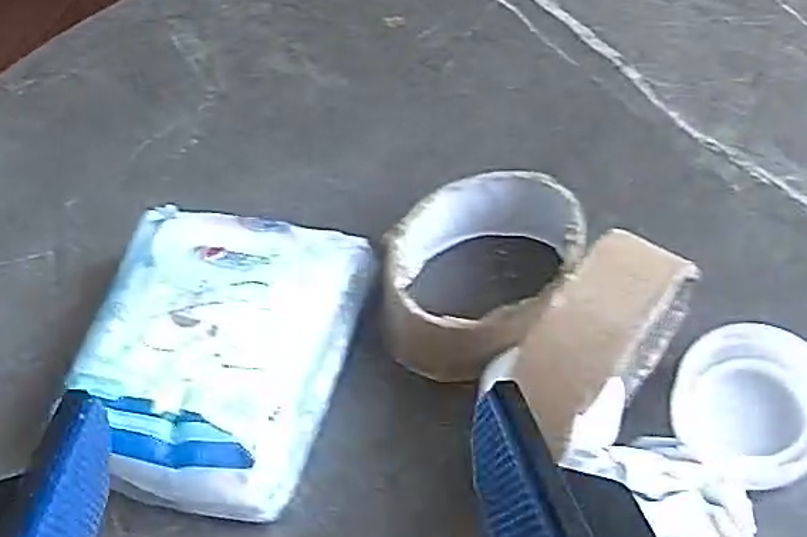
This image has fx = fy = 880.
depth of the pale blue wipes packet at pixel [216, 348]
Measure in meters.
The depth is 0.187 m.
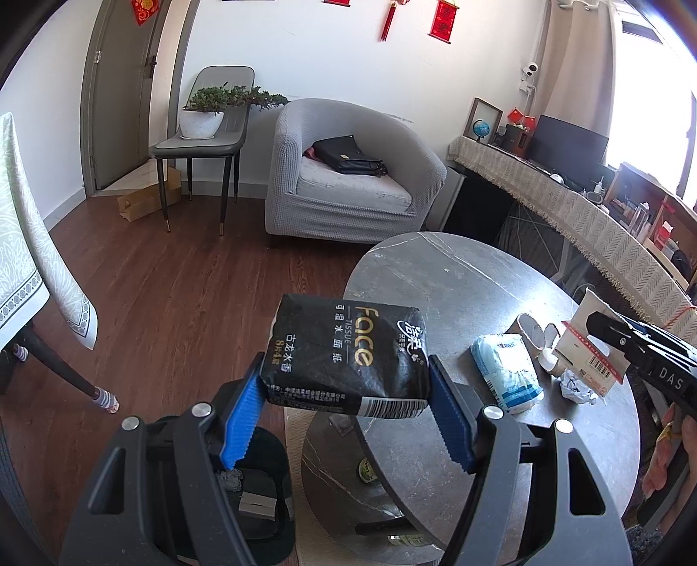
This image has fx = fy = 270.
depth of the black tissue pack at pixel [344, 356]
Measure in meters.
The depth is 0.107 m.
